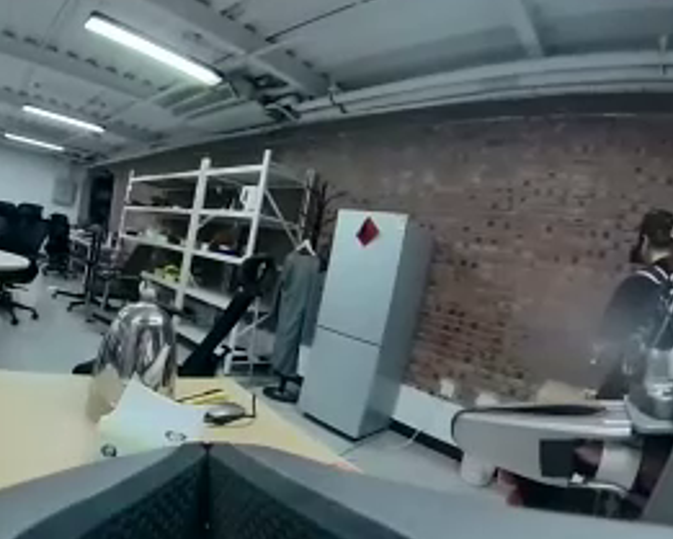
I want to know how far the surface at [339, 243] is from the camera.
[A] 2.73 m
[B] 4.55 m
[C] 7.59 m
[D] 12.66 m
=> A
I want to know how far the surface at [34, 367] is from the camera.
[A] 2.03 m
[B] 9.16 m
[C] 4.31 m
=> A
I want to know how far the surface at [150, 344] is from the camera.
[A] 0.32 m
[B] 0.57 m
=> B
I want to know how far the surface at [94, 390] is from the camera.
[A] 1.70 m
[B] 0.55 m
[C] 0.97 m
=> B
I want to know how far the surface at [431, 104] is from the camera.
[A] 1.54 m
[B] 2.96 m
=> B
